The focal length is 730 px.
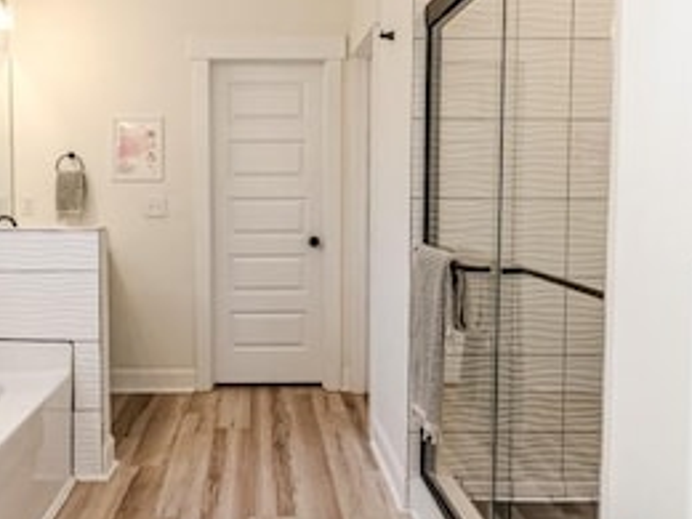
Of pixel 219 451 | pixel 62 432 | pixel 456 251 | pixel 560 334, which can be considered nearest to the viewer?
pixel 560 334

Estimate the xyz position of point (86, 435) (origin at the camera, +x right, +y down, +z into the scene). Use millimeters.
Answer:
(-1055, 705, 2909)

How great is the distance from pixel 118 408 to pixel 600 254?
116 inches

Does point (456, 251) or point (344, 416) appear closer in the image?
point (456, 251)

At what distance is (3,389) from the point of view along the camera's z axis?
2.64 m

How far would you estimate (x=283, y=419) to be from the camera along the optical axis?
12.3 ft

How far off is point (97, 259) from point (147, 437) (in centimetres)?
104

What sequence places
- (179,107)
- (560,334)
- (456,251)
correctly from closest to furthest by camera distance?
(560,334)
(456,251)
(179,107)

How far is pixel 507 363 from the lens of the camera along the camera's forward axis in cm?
205

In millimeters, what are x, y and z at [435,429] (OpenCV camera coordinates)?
(275, 545, 2440)

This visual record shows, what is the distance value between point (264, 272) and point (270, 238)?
20 centimetres

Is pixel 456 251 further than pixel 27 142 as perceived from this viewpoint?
No

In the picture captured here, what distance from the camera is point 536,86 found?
6.57 feet

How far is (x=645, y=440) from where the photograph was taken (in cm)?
67

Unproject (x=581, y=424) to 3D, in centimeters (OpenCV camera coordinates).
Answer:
(51, 36, 172)

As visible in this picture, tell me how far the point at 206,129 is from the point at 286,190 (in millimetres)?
574

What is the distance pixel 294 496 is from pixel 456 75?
1.67 m

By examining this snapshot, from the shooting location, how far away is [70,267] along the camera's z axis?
2806 millimetres

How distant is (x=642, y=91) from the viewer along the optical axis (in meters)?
0.65

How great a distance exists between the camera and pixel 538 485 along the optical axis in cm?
194

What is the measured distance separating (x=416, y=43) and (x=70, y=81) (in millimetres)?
2178

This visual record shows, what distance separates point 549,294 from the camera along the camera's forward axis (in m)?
1.93

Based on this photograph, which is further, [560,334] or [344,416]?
[344,416]
